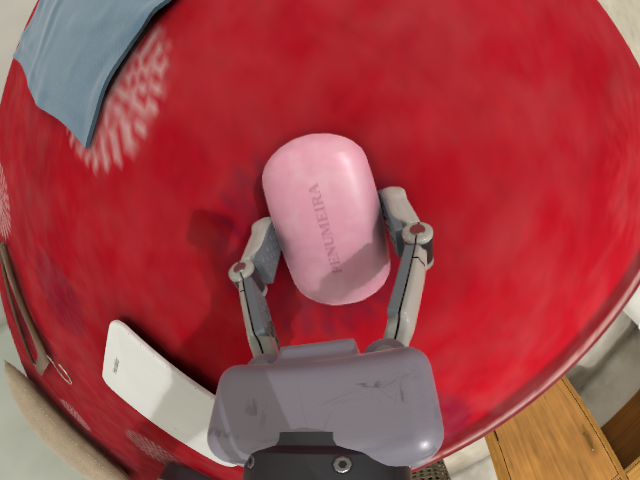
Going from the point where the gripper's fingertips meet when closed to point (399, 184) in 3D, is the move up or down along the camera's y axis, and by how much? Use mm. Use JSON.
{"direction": "up", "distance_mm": 27}

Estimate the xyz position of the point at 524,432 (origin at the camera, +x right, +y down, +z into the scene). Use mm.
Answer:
(794, 747, 625)

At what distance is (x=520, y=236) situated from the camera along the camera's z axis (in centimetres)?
14.8

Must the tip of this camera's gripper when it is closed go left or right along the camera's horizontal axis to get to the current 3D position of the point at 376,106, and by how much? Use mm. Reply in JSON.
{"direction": "right", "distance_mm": 28}

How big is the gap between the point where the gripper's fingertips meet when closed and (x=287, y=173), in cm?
3.3

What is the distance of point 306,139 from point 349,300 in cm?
8.0

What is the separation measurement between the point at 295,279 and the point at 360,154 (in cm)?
7.0

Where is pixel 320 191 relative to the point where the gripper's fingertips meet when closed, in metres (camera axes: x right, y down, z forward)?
(-0.004, -0.015, -0.015)

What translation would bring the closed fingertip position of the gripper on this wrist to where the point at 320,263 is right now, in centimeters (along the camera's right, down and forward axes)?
(-0.4, 1.7, -0.4)

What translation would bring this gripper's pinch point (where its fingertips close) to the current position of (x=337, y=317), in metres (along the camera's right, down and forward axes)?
(0.008, 0.061, 0.056)

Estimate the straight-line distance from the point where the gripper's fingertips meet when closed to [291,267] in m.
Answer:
0.027

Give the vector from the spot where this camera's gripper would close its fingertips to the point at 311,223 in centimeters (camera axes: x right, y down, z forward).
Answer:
(-0.8, -0.2, -0.9)

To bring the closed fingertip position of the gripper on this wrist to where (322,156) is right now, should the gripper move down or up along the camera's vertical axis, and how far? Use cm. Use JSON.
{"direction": "up", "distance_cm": 3.0}

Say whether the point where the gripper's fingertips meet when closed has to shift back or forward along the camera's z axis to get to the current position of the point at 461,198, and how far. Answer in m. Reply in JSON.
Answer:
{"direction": "forward", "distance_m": 0.018}

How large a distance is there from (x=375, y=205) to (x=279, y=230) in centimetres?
4.7

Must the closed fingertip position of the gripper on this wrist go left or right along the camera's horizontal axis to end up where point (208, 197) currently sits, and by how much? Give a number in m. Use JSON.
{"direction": "left", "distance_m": 0.080}

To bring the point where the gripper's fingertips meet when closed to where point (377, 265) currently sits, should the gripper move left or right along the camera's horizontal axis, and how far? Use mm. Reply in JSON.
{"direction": "right", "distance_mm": 23}

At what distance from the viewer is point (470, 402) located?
202 mm

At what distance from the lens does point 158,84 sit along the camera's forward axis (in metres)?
0.146

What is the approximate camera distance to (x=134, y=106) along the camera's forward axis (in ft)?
0.498
